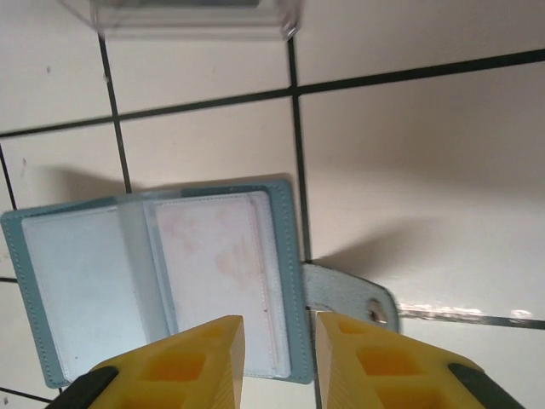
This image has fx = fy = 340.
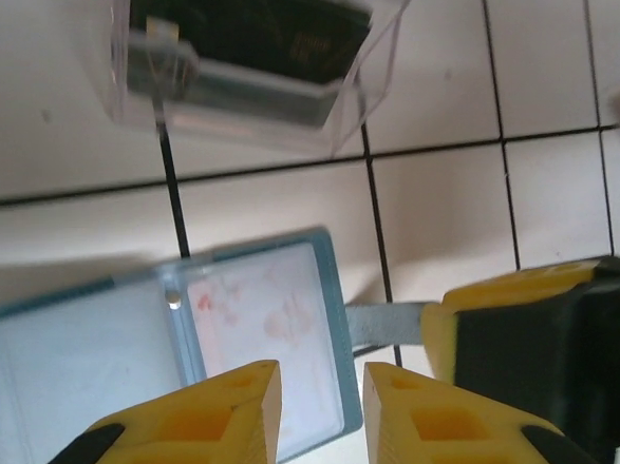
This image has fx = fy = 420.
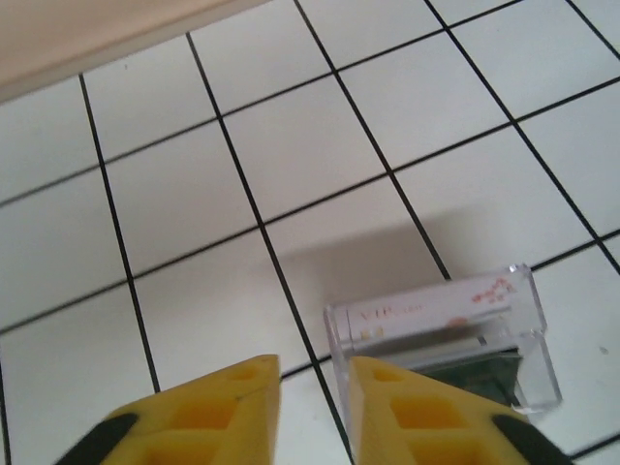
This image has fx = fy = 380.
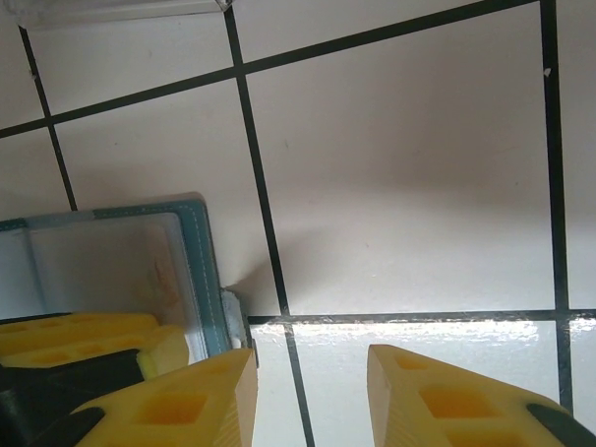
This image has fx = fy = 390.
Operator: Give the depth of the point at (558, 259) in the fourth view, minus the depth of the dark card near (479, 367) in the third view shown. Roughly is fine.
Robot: -6cm
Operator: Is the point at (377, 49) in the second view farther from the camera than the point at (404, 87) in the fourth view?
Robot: yes
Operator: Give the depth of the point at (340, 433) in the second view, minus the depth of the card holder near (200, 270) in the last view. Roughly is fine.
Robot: 4cm
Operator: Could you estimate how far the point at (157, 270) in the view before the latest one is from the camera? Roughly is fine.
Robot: 27cm
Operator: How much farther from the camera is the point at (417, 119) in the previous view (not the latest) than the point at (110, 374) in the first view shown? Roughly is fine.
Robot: 23cm
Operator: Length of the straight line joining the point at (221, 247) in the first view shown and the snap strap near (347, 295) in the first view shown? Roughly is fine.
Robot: 7cm
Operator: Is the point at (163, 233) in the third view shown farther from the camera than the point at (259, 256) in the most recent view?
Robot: yes
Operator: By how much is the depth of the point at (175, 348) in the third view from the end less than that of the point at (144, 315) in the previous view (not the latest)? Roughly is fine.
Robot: 8cm
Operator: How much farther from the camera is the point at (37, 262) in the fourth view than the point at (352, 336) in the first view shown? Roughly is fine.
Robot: 13cm
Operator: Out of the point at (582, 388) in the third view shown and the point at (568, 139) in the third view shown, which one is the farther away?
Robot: the point at (568, 139) in the third view shown
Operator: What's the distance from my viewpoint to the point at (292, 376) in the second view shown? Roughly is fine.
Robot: 20cm
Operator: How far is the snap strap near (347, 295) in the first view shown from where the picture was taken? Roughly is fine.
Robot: 15cm
